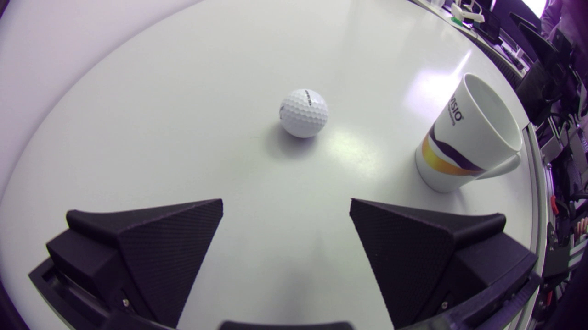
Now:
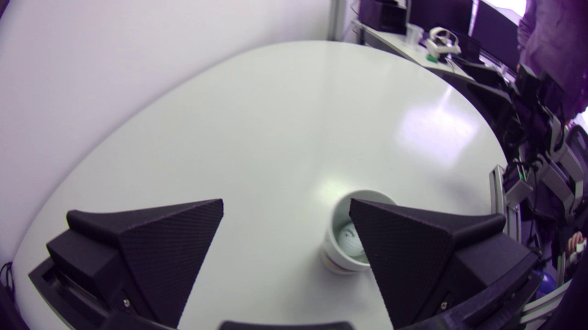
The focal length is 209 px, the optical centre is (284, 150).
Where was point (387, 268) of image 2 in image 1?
on the gripper
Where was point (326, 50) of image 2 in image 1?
out of view
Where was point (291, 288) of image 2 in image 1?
hidden
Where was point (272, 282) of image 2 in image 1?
hidden
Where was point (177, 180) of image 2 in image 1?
[207, 76]
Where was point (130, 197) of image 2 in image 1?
[136, 104]
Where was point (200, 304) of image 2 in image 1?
[250, 252]
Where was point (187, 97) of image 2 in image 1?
[213, 9]
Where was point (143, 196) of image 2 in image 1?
[154, 99]
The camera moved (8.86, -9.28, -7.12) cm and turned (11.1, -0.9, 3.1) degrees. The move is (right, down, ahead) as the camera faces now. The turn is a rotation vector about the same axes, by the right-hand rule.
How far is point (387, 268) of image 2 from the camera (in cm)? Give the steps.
Same point in image 1: it moves with the camera, so can't triangulate
Depth: about 6.9 cm
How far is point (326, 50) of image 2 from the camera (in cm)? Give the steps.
Same point in image 1: out of view, so can't triangulate
Depth: about 71.6 cm
